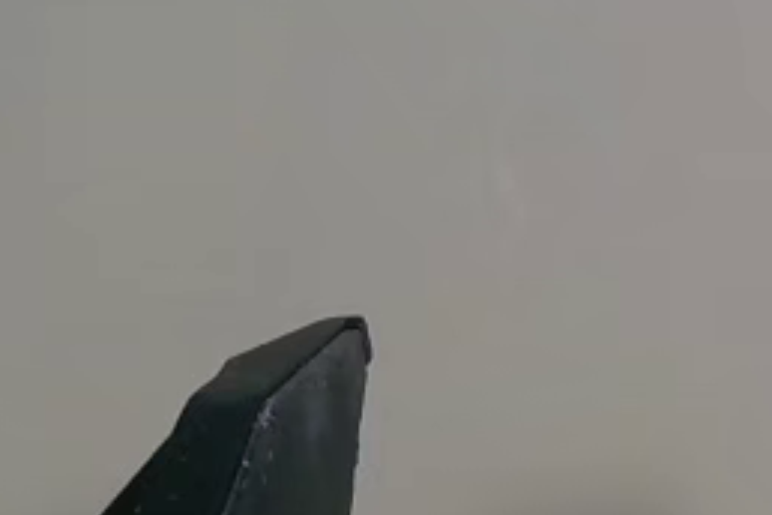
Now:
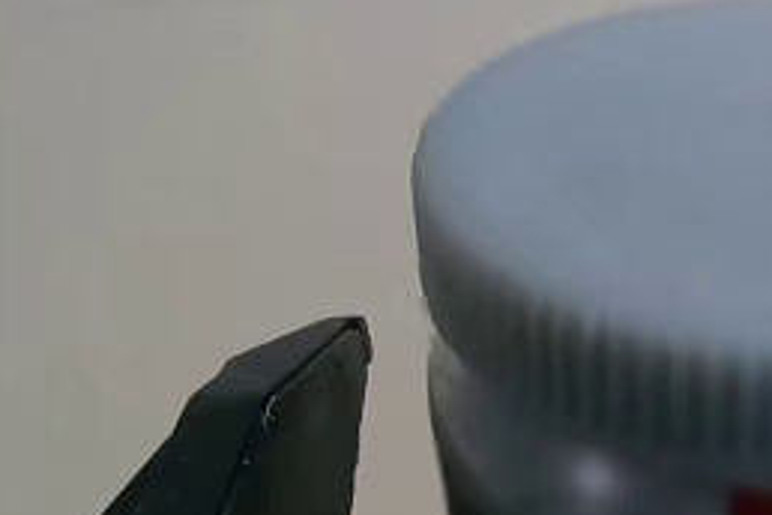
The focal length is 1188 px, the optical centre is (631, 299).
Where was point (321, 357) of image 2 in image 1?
on the gripper
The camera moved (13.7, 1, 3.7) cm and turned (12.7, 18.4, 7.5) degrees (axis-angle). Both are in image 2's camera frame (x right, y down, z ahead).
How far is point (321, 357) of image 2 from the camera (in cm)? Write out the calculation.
Match in image 1: it moves with the camera, so can't triangulate
Depth by eye ≈ 11.1 cm
